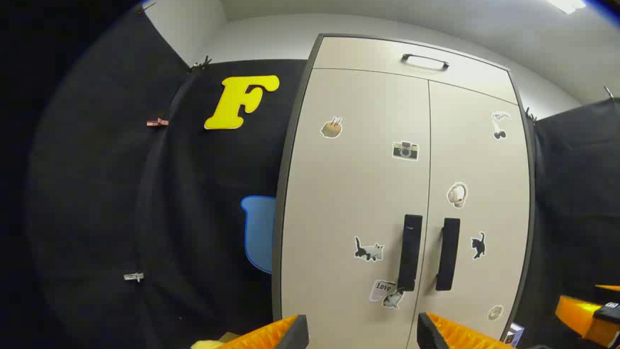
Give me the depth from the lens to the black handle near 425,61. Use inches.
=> 16.9 inches from the camera.
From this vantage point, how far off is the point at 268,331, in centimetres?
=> 10.7 centimetres, roughly.
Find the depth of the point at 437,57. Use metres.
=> It's about 0.429 metres away.
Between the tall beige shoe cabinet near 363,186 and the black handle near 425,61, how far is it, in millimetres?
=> Just about 376 millimetres.
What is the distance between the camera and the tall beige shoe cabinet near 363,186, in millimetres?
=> About 385 millimetres from the camera.
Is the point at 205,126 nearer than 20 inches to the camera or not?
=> no
